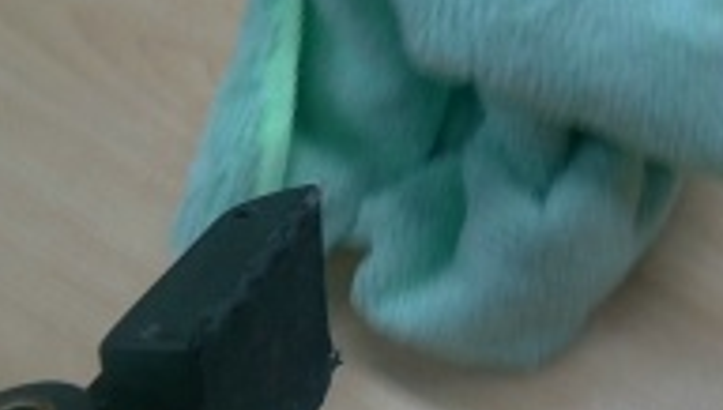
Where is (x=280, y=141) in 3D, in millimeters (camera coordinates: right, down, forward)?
(-15, -13, 172)

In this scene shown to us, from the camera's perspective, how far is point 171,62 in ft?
0.848

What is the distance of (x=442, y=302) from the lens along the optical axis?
16.1 cm

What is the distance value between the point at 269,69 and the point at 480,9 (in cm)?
5.3

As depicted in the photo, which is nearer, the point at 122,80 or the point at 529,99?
the point at 529,99

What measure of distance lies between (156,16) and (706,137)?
0.190 meters

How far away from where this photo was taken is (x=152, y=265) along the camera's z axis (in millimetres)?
210

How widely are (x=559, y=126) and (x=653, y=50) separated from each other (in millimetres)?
22

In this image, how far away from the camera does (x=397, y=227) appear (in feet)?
0.557

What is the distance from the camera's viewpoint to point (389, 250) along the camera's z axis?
16.9 centimetres

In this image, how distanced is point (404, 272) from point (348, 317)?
2.5cm

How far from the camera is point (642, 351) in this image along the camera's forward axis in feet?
0.536

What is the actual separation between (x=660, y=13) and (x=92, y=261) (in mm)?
148

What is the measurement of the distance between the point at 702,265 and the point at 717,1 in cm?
6.2

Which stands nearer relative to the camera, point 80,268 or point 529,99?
point 529,99

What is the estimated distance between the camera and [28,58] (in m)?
0.274

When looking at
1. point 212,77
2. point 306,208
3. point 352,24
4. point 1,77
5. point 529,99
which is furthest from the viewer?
point 1,77

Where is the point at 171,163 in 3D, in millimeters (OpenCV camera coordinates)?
(-49, -11, 231)

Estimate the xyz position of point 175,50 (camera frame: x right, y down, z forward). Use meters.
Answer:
(-0.054, -0.047, 0.262)

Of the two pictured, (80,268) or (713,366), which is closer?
(713,366)

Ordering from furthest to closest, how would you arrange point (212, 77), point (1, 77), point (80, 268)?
point (1, 77) → point (212, 77) → point (80, 268)

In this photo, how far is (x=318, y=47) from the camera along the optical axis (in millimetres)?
172

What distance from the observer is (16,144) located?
25.0 cm
